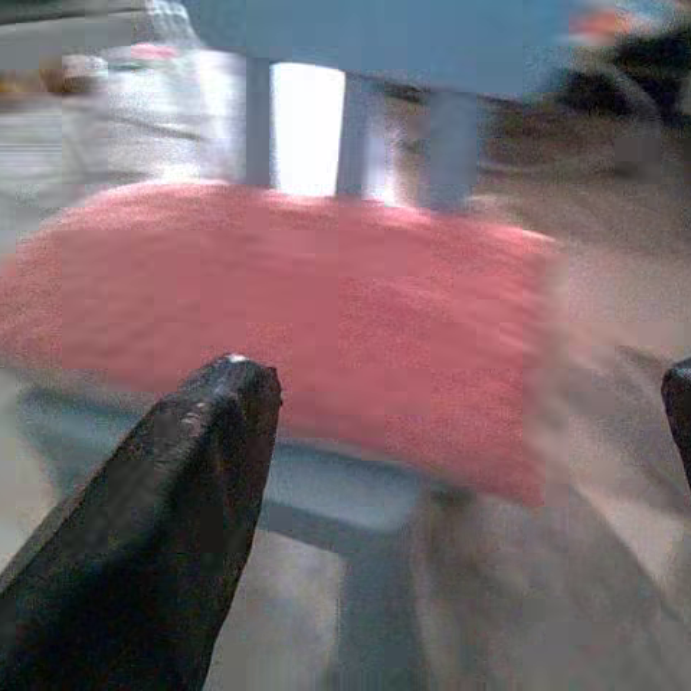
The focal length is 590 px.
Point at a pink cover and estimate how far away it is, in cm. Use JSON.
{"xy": [396, 320], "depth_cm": 41.8}
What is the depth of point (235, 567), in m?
0.08
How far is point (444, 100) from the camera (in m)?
0.46
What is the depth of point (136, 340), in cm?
38.3
